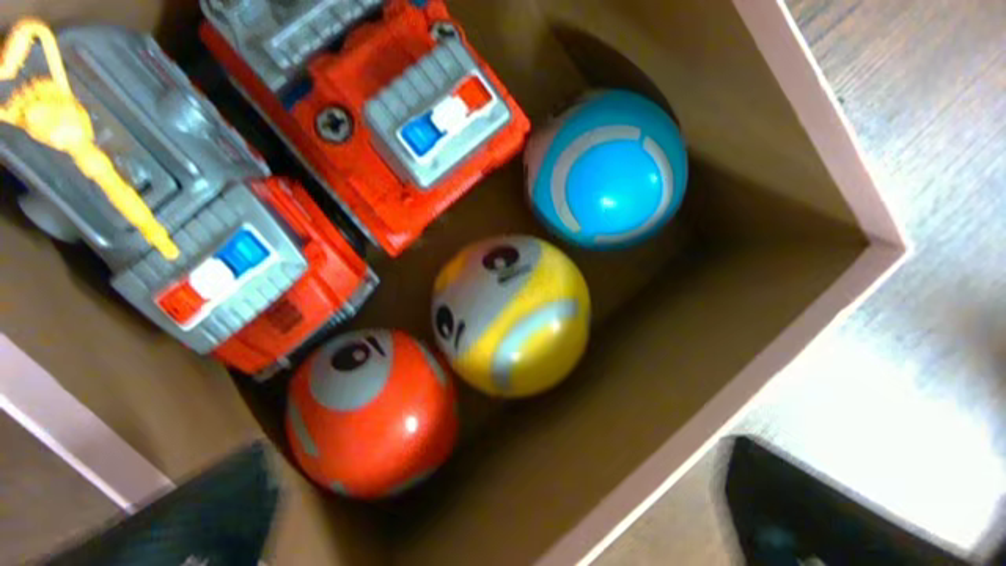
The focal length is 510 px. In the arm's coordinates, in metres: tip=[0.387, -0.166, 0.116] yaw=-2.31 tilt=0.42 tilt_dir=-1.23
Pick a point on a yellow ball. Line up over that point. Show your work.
Yellow ball: at (511, 297)
Where the gripper would land: (453, 363)
Offset right in the image ≈ 0.018 m
Offset up in the image ≈ 0.023 m
Image right, in the arm's axes = (cos(yaw), sin(yaw)) = (cos(-2.31), sin(-2.31)) = (-0.674, -0.739)
Image up, in the arm's axes = (-sin(yaw), cos(yaw)) = (0.739, -0.674)
Move = offset right × image right + offset up × image up = 0.018 × (-0.674, -0.739) + 0.023 × (0.739, -0.674) = (0.005, -0.029) m
Target = tip + move = (0.387, -0.166) + (0.005, -0.029) = (0.392, -0.195) m
Distance to move = √(0.005² + (-0.029)²) = 0.029 m
Already lined up (within 0.02 m)? 0.029 ≥ 0.02, so no
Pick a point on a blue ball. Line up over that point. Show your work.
Blue ball: at (605, 158)
Where the gripper would land: (453, 363)
Offset right in the image ≈ 0.048 m
Offset up in the image ≈ 0.069 m
Image right, in the arm's axes = (cos(yaw), sin(yaw)) = (cos(-2.31), sin(-2.31)) = (-0.674, -0.739)
Image up, in the arm's axes = (-sin(yaw), cos(yaw)) = (0.739, -0.674)
Move = offset right × image right + offset up × image up = 0.048 × (-0.674, -0.739) + 0.069 × (0.739, -0.674) = (0.019, -0.082) m
Target = tip + move = (0.387, -0.166) + (0.019, -0.082) = (0.406, -0.248) m
Distance to move = √(0.019² + (-0.082)²) = 0.084 m
Already lined up (within 0.02 m)? 0.084 ≥ 0.02, so no
